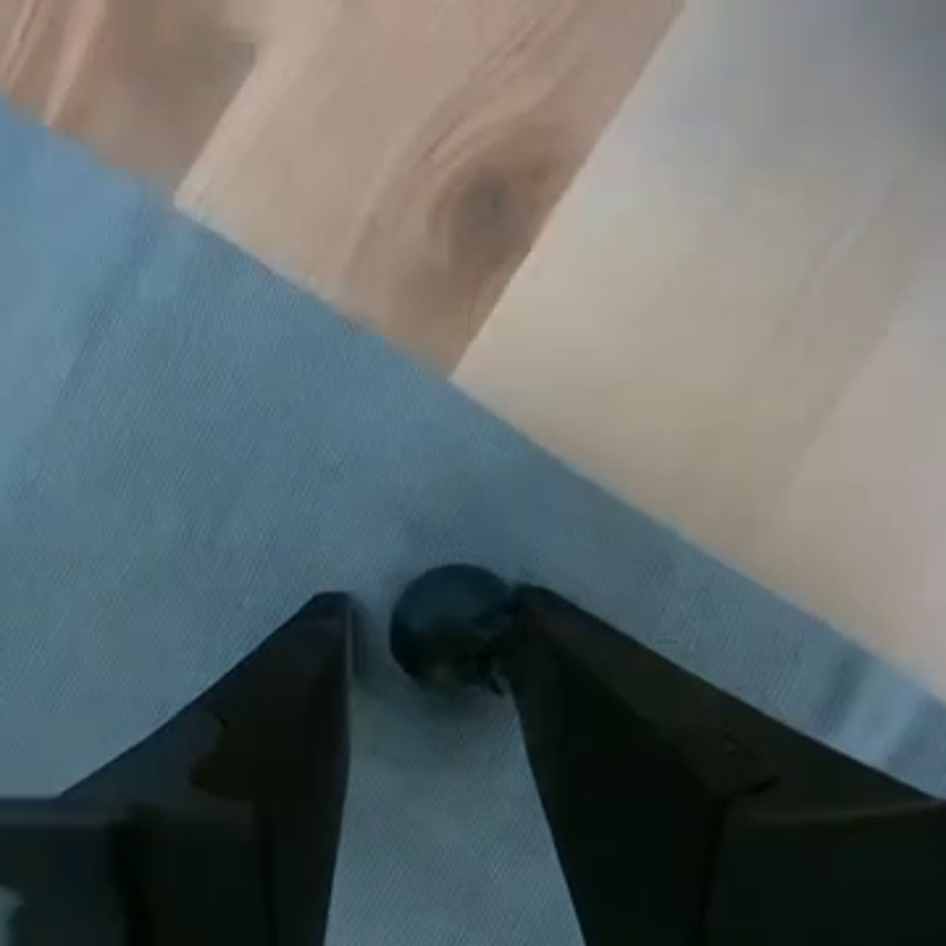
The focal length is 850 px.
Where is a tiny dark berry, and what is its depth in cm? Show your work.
Location: (448, 626)
Endpoints: (442, 686), (461, 566)
Span in the image = sqrt((461 - 442)^2 + (686 - 566)^2) = 121 px
Actual span: about 1.4 cm
Depth = focal length * actual span / span in the image = 850 * 1.4 / 121 = 9.8 cm
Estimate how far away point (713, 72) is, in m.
0.099
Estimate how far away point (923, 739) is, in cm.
9.9
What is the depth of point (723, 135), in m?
0.099
